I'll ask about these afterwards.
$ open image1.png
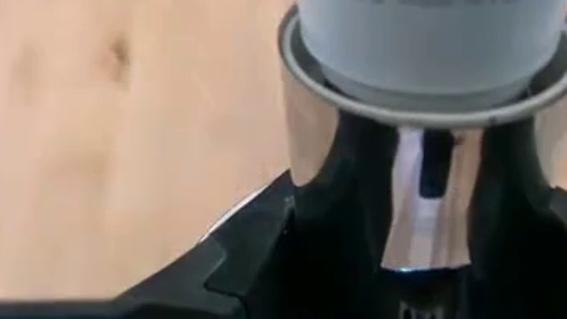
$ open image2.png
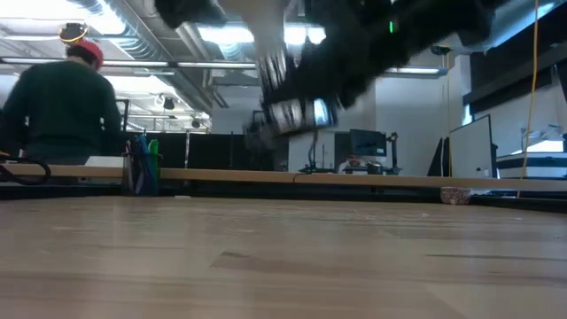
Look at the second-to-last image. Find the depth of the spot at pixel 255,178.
245mm

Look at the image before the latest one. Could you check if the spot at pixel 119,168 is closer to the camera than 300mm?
yes

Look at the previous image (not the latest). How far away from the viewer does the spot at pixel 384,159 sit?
64mm

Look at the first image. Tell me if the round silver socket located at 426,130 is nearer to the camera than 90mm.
yes

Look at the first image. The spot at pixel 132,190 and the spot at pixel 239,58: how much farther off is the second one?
46mm

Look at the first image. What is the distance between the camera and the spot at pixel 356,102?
64mm

